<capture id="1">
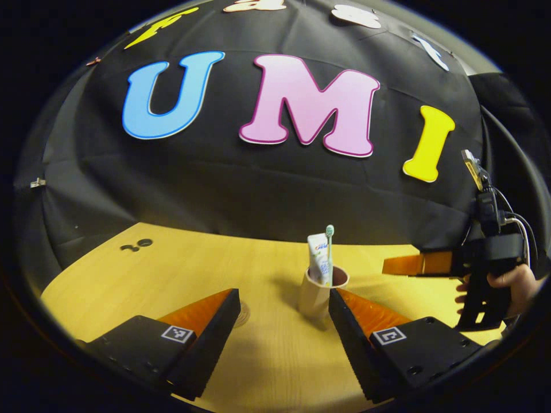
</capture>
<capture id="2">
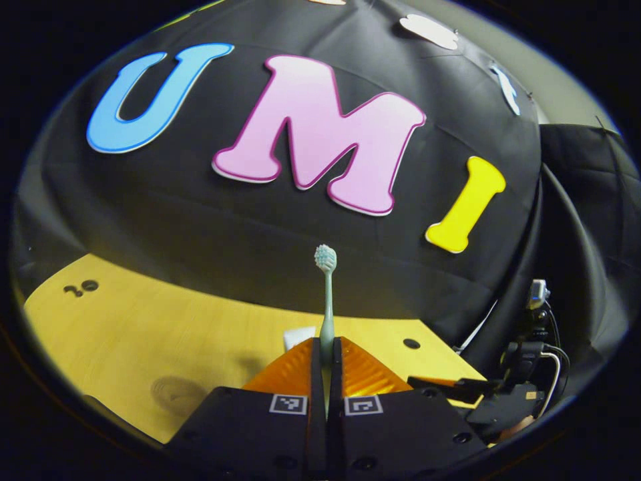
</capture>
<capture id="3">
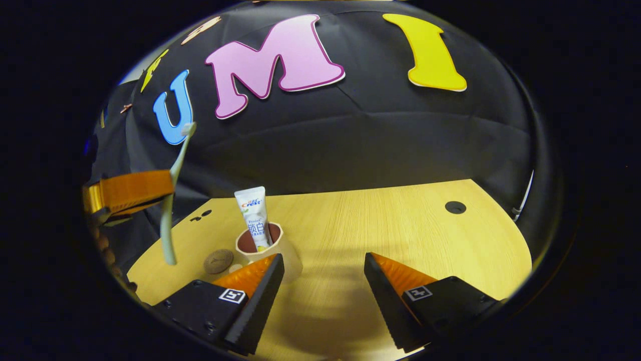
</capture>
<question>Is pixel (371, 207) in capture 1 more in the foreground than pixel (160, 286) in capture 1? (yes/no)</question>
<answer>no</answer>
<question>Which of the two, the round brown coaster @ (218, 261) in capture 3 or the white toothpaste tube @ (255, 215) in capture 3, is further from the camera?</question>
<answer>the round brown coaster</answer>
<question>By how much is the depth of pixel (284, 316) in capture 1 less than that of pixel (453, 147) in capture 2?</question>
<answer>13.5 cm</answer>
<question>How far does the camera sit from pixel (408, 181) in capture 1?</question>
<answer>around 48.2 cm</answer>
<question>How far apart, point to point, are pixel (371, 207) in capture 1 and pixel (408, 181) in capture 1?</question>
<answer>around 17.3 cm</answer>
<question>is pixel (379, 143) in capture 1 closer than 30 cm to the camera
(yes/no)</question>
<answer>no</answer>
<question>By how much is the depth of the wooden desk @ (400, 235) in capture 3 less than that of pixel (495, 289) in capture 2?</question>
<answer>38.9 cm</answer>
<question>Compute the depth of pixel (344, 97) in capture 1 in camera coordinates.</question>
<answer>around 38.6 cm</answer>
